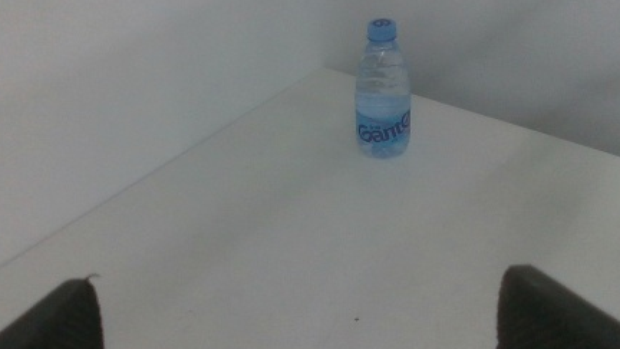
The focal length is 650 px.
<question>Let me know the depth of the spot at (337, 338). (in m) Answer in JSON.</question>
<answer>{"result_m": 0.576}</answer>
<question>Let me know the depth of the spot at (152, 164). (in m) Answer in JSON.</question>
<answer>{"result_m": 0.799}</answer>
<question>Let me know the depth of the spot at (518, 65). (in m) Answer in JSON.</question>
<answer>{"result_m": 0.925}</answer>
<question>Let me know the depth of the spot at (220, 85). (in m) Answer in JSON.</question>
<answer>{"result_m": 0.837}</answer>
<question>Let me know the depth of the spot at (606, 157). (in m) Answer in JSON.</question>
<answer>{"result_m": 0.740}</answer>
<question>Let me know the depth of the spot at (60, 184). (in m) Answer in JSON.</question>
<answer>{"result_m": 0.711}</answer>
